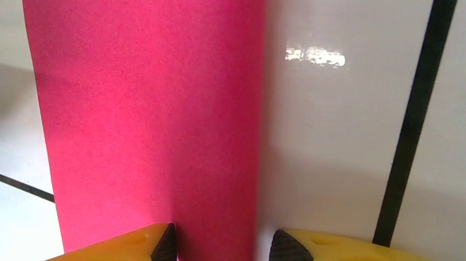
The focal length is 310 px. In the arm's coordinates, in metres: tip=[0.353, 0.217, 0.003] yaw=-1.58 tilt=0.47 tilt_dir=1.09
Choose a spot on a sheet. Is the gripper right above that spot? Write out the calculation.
Sheet: pixel (147, 72)
Spot straight below the gripper: (231, 238)
Gap right in the picture ≈ -0.020 m
Gap up in the picture ≈ 0.050 m
Picture right, in the arm's axes = (cos(yaw), sin(yaw)) = (cos(-1.58), sin(-1.58)) = (-0.009, -1.000)
Picture up, in the arm's axes = (-sin(yaw), cos(yaw)) = (1.000, -0.009)
Move = gap right × picture right + gap up × picture up = -0.020 × (-0.009, -1.000) + 0.050 × (1.000, -0.009) = (0.050, 0.020) m
New position = tip + move = (0.353, 0.217) + (0.050, 0.020) = (0.403, 0.237) m
Length of the move = √(0.050² + 0.020²) = 0.054 m
Lined up (within 0.02 m)? 0.054 ≥ 0.02, so no
